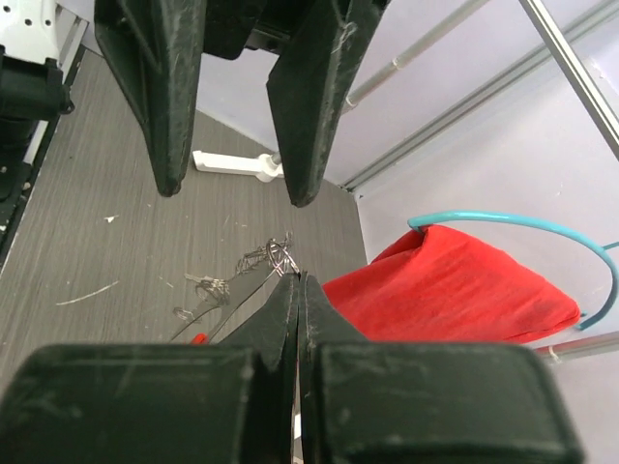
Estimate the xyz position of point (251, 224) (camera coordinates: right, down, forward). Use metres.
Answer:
(-0.102, -0.022, 0.740)

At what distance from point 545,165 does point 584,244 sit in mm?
366

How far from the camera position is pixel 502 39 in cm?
77.0

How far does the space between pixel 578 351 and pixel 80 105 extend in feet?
2.564

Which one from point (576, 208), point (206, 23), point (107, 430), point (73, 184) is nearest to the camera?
point (107, 430)

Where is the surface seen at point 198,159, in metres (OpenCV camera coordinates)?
(-0.192, -0.140, 0.689)

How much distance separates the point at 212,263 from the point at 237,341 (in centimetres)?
57.2

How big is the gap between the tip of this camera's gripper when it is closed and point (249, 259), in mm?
540

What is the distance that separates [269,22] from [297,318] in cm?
13.8

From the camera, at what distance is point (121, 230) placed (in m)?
0.550

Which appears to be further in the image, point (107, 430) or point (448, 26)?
point (448, 26)

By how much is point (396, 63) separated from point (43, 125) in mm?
540

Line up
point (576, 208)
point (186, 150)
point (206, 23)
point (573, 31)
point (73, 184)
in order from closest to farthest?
point (186, 150)
point (206, 23)
point (73, 184)
point (576, 208)
point (573, 31)

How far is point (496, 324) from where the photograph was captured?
1.790 feet

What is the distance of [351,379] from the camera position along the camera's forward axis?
3.2 centimetres

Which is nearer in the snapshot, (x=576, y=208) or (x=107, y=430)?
(x=107, y=430)

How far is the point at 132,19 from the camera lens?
4.88 inches

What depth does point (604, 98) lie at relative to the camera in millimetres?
437

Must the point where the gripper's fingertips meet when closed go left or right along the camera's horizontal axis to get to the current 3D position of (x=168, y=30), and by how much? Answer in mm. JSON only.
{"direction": "left", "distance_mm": 37}

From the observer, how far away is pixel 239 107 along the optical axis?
85.8 centimetres

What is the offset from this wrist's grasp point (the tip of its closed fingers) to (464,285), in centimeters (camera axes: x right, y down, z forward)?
(20.5, 4.5, 33.0)

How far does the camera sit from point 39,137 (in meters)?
0.524

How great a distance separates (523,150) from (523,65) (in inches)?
7.71

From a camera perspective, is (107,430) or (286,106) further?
(286,106)

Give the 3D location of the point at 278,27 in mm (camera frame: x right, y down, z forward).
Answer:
(-12, -96, 174)

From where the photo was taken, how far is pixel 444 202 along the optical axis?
0.874 metres

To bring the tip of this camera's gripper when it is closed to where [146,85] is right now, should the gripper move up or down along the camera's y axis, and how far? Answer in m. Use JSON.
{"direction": "up", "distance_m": 0.072}
